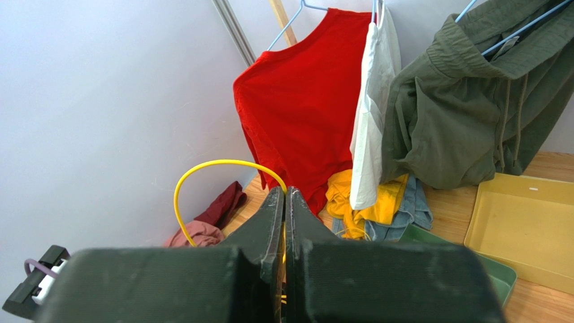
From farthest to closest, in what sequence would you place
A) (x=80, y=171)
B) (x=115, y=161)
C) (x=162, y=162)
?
(x=162, y=162) > (x=115, y=161) > (x=80, y=171)

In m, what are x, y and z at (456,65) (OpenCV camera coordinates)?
(0.227, -0.124, 0.376)

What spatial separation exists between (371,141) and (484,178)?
0.32 metres

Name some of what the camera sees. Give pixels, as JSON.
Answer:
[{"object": "yellow cable", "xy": [202, 166]}]

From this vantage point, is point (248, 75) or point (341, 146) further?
point (341, 146)

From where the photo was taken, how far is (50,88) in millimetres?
650

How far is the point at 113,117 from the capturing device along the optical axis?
751mm

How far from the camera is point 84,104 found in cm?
70.1

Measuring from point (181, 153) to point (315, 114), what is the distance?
45.6 cm

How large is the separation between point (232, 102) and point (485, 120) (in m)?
0.75

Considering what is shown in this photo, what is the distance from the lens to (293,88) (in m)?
0.64

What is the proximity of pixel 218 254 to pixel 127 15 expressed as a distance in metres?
0.89

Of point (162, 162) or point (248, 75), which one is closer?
point (248, 75)

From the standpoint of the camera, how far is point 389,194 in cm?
63.1

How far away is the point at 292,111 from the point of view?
0.67 metres

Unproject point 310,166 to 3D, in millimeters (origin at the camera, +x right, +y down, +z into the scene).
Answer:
(73, 17, 786)

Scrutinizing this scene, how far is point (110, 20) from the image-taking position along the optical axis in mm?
712

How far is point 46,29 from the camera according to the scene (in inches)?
24.78
